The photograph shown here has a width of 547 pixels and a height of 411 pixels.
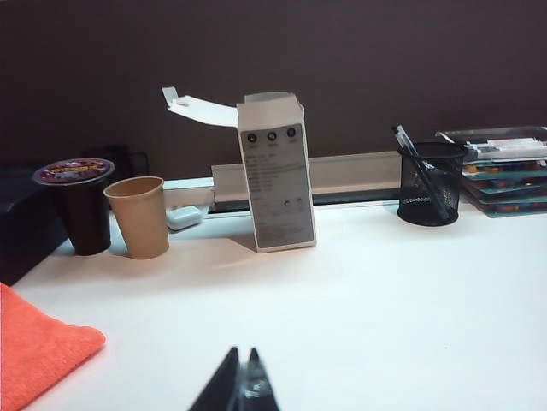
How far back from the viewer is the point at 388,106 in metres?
0.701

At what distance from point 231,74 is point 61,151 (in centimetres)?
34.5

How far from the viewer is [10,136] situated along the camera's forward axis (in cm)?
70.7

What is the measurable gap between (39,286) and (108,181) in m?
0.152

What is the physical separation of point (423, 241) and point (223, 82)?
1.390 feet

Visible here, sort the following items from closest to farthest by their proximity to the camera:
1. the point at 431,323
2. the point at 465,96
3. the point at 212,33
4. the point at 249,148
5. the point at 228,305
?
the point at 431,323 → the point at 228,305 → the point at 249,148 → the point at 212,33 → the point at 465,96

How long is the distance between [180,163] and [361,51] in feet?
1.253

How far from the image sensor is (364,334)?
1.171 ft

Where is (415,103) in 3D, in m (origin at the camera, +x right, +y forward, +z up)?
(0.242, 0.700, 0.186)

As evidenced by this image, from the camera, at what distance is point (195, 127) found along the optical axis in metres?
0.709

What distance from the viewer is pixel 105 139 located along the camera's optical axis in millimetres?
714

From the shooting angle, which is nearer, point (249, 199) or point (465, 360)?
point (465, 360)

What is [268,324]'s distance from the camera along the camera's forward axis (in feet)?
1.247

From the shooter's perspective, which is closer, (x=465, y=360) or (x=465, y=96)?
(x=465, y=360)

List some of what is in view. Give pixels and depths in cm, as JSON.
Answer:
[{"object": "open white carton", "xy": [275, 174], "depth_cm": 46.7}, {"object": "paper cup", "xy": [138, 217], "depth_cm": 49.0}, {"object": "orange cloth", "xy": [38, 345], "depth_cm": 35.9}]

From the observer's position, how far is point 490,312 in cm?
37.1

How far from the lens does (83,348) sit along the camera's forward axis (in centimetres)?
34.9

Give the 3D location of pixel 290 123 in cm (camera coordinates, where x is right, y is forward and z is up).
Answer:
(1.1, 44.6, 9.5)
